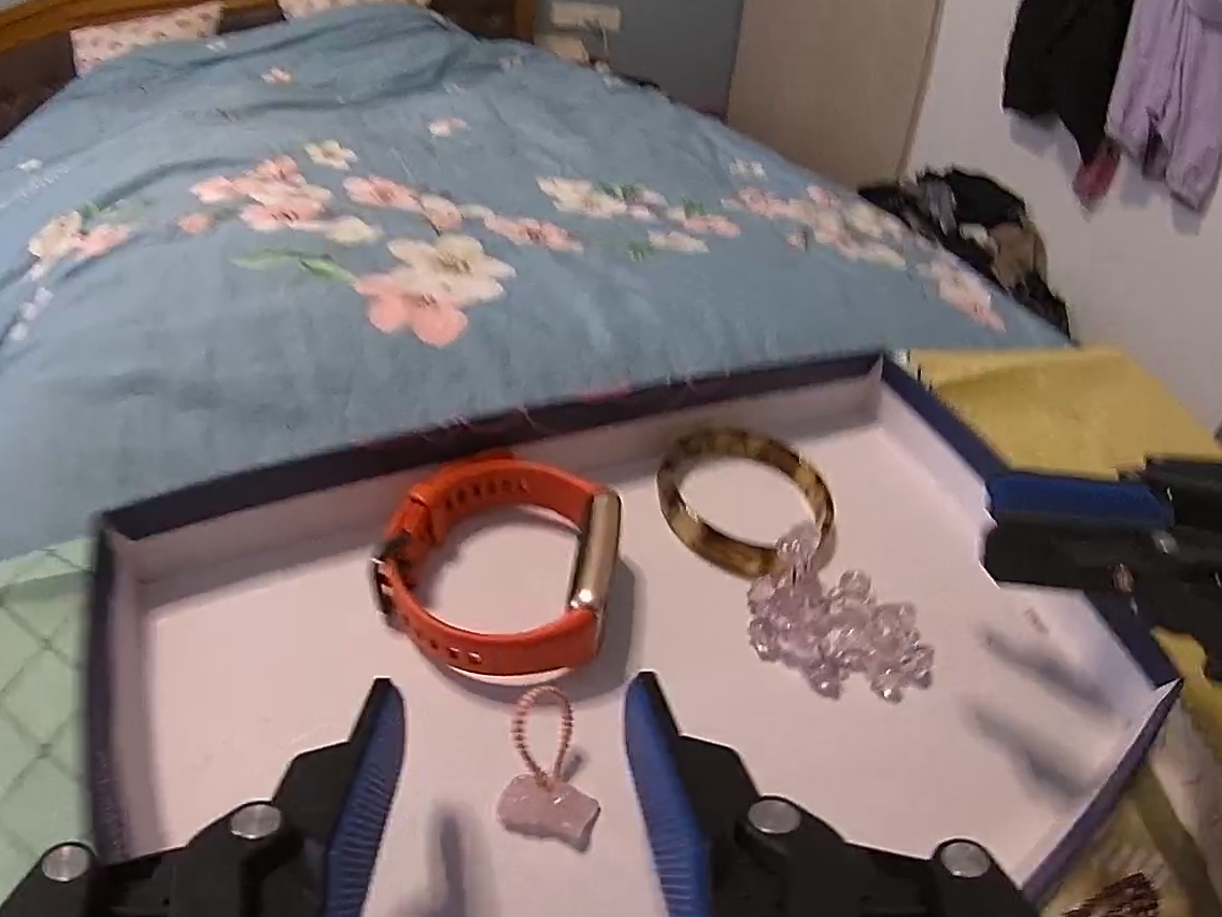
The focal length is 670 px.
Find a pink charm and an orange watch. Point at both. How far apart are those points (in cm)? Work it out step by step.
Pink charm: pixel (538, 805), depth ≈ 13.9 cm
Orange watch: pixel (496, 479), depth ≈ 19.5 cm
Difference across the image ≈ 7.7 cm
Depth difference = 19.5 - 13.9 = 5.6 cm
Distance = √(difference across the image² + depth difference²) = √(7.7² + 5.6²) = 9.5 cm
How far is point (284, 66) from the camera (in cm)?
123.4
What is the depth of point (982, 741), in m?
0.155
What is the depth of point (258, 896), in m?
0.065
